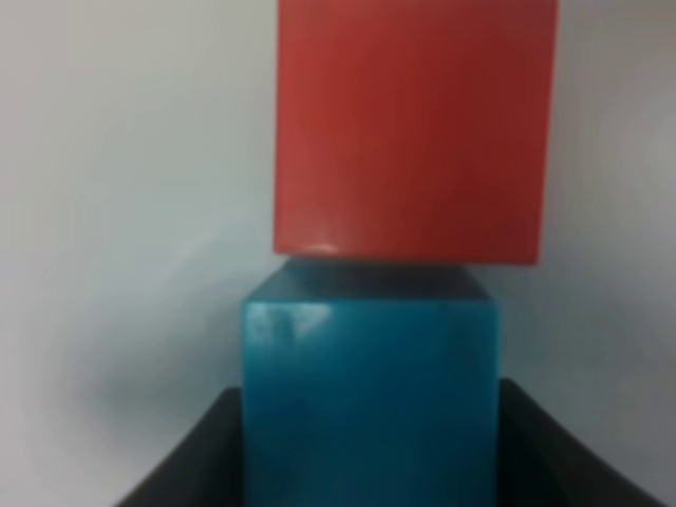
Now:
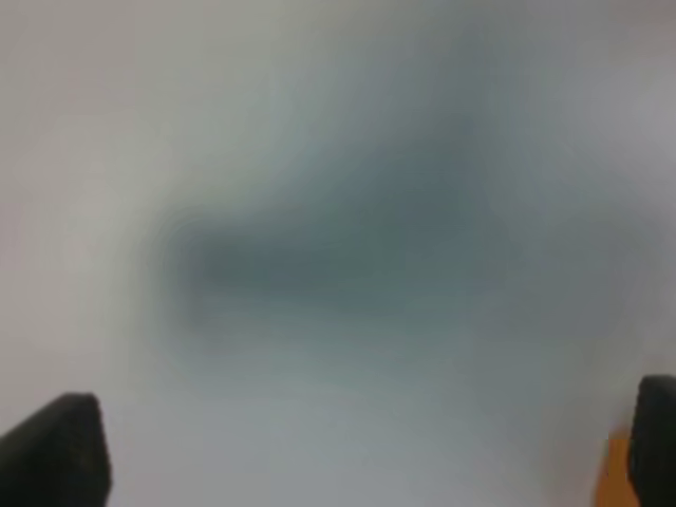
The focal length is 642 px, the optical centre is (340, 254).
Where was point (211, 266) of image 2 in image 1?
out of view
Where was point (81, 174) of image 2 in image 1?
out of view
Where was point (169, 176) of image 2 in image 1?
out of view
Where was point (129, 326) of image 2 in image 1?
out of view
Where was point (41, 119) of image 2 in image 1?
out of view
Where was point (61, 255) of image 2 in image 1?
out of view
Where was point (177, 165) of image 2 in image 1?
out of view
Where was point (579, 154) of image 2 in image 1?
out of view
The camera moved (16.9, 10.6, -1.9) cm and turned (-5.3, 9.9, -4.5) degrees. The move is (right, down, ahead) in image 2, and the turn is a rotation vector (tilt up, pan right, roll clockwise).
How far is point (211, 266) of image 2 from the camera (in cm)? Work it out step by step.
In image 1: out of view, so can't triangulate
Estimated depth ≈ 18.9 cm
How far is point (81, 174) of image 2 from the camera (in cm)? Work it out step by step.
In image 1: out of view, so can't triangulate
Estimated depth ≈ 18.1 cm
